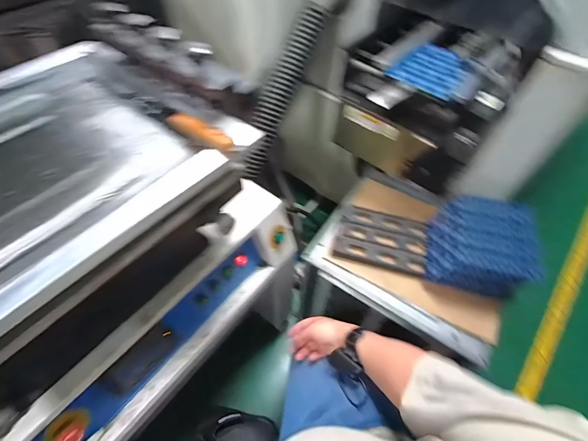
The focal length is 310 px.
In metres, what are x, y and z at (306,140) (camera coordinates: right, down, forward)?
(0.051, -0.331, 1.280)

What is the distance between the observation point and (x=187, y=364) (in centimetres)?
63.5

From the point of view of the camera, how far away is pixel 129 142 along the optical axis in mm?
446

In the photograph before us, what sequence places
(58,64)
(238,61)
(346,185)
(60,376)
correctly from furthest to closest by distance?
(346,185), (238,61), (58,64), (60,376)

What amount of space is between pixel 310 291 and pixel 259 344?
1.148ft

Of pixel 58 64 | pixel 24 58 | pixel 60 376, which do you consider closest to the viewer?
pixel 60 376

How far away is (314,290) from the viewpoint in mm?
960

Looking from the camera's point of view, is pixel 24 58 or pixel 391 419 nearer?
pixel 391 419

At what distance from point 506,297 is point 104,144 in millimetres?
831

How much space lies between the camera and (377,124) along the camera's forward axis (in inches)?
33.04

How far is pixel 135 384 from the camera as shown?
1.914 ft

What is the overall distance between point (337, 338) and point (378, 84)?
63.6 cm

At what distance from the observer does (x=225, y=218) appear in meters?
0.487

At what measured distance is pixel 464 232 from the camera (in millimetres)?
683

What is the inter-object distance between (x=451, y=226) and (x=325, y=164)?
0.688 meters

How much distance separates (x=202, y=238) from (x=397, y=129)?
1.818 feet

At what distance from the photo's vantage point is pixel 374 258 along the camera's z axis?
0.798 m

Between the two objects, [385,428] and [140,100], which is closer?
[140,100]

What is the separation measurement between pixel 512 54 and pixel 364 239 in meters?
0.548

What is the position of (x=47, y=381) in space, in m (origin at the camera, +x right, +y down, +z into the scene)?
(-0.374, 0.245, 0.471)

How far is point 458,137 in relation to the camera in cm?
67.3

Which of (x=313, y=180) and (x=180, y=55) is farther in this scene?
(x=313, y=180)

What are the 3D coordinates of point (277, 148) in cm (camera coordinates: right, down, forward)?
(-7.7, -34.0, 146.8)
